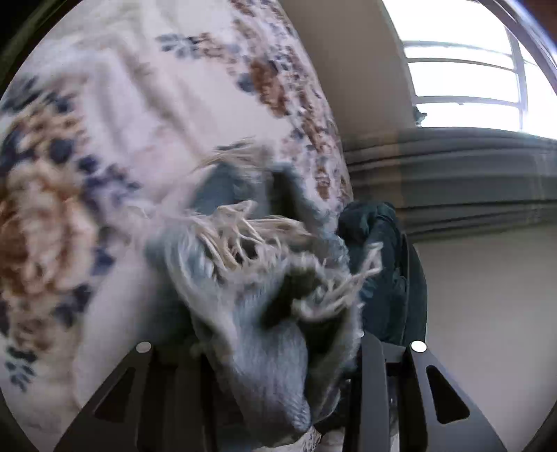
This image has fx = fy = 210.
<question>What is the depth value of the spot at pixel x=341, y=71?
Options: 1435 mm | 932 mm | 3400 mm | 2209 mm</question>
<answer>932 mm</answer>
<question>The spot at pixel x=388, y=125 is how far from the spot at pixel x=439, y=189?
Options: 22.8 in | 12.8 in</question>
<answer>22.8 in</answer>
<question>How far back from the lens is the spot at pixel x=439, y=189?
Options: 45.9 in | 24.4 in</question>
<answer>45.9 in</answer>
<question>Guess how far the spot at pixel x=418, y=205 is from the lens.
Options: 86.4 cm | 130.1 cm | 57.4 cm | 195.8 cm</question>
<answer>130.1 cm</answer>
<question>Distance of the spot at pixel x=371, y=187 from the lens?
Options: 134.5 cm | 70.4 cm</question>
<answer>134.5 cm</answer>
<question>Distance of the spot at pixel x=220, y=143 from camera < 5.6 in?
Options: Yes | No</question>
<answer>No</answer>
